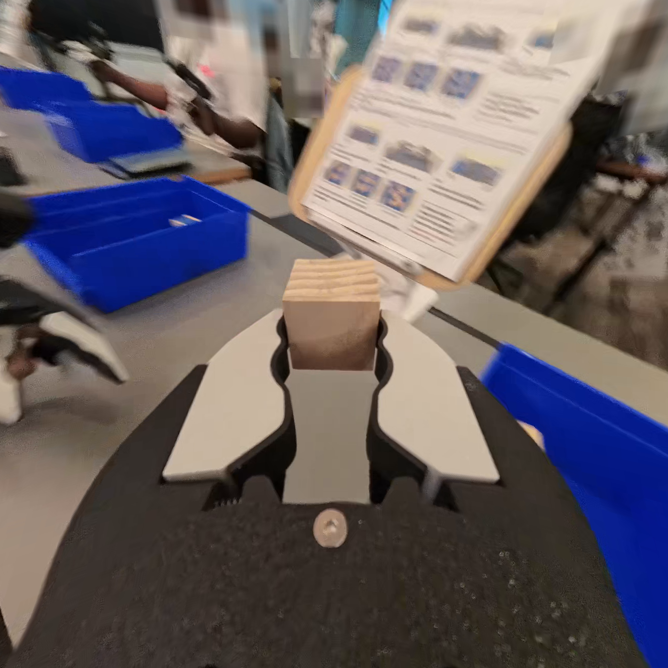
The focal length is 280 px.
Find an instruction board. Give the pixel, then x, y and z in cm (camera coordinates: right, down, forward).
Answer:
(434, 144), at (13.1, -24.8, 36.7)

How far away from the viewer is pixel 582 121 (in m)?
1.270

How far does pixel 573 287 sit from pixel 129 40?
186.67 inches

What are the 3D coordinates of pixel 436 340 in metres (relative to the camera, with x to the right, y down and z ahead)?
(0.172, 0.011, 0.471)

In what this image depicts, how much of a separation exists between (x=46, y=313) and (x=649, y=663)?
22.50 inches

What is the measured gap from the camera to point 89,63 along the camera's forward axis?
2078 millimetres

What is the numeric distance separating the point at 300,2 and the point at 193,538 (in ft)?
19.562

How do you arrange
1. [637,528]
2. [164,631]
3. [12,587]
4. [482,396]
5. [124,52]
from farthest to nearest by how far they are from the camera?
[124,52]
[637,528]
[12,587]
[482,396]
[164,631]

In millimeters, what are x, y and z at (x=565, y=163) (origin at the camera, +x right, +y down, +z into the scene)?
(1148, -844, 1387)

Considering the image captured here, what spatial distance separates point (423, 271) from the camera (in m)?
0.381

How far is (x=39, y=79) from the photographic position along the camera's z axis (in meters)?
1.101

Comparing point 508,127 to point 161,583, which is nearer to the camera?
point 161,583

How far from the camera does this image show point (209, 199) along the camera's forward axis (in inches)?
22.61

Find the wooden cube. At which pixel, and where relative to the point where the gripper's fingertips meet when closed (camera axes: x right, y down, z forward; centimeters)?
(332, 325), offset (0.0, 0.6, -2.8)

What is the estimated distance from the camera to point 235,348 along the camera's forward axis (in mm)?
99

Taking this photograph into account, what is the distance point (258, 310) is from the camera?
1.536 ft

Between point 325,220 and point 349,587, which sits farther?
point 325,220

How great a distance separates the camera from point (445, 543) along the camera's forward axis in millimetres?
47

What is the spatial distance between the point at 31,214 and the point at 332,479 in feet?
1.166

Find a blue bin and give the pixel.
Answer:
(137, 235)
